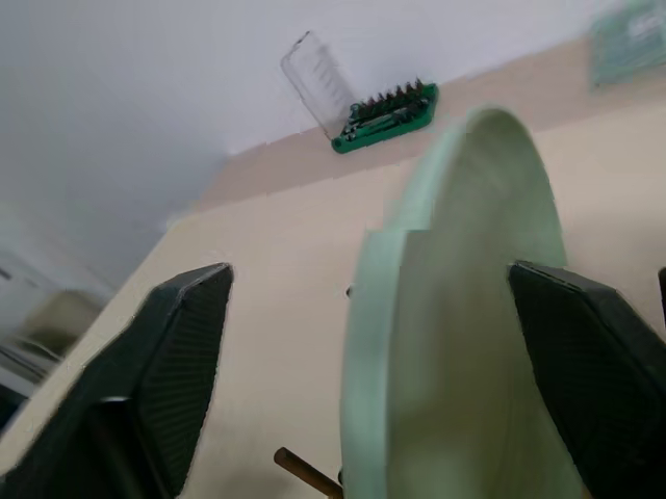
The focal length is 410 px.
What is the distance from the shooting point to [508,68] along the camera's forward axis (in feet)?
1.75

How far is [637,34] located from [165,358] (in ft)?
1.76

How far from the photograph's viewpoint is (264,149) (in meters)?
0.81

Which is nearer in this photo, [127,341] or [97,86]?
[127,341]

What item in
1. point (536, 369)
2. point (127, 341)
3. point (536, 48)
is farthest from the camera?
point (536, 48)

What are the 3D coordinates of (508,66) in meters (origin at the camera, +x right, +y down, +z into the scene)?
(0.238, -0.243, 0.539)

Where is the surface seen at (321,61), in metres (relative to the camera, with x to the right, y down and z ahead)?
(-0.011, -0.289, 0.630)

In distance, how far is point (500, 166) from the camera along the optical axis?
0.14 metres

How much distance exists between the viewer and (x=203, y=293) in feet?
0.26

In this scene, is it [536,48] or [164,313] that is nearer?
[164,313]

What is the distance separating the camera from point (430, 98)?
0.57 metres

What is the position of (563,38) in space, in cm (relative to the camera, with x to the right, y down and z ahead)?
(29.4, -26.4, 50.8)

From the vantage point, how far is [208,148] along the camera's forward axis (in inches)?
34.31

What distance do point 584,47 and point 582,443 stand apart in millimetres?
541

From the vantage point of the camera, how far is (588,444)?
71 millimetres

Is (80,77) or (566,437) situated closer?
(566,437)

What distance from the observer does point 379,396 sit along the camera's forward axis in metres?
0.08

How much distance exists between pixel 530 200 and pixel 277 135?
0.68 metres

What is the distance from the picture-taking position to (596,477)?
7.0 cm

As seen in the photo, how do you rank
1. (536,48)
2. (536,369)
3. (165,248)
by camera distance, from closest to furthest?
(536,369) < (536,48) < (165,248)

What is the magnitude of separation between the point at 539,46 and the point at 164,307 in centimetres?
60.9
